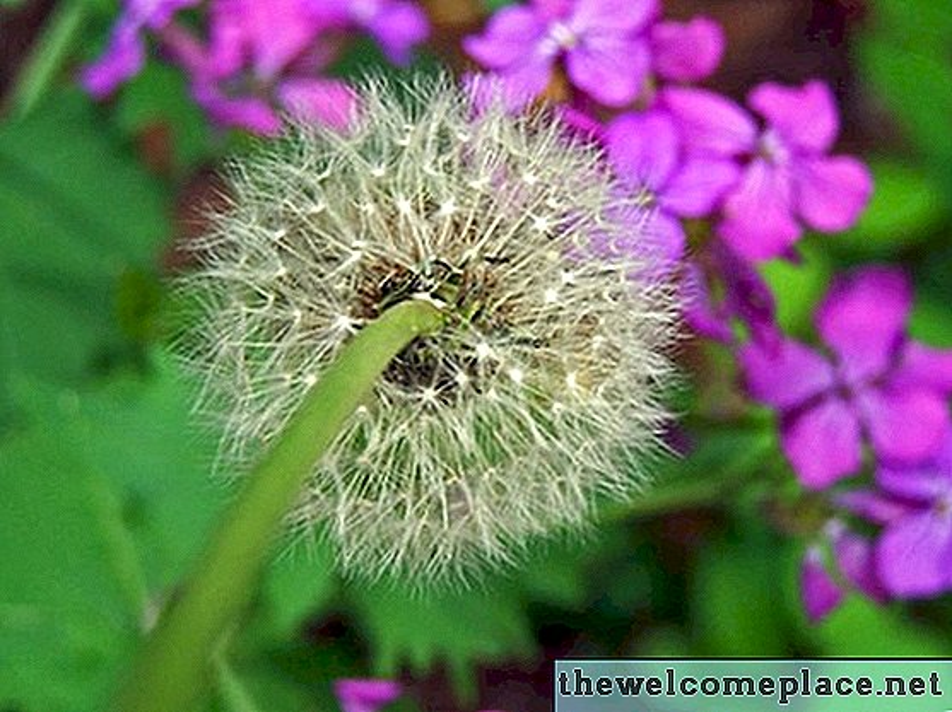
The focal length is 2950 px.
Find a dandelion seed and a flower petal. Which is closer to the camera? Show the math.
Dandelion seed: at (460, 379), depth ~ 23.5 cm
Flower petal: at (865, 320), depth ~ 32.1 cm
Compare the depths: 23.5 < 32.1
Closer: dandelion seed
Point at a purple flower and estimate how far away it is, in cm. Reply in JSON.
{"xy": [776, 164], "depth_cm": 29.8}
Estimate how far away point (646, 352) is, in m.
0.25
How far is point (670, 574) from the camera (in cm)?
41.3
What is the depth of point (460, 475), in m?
0.24
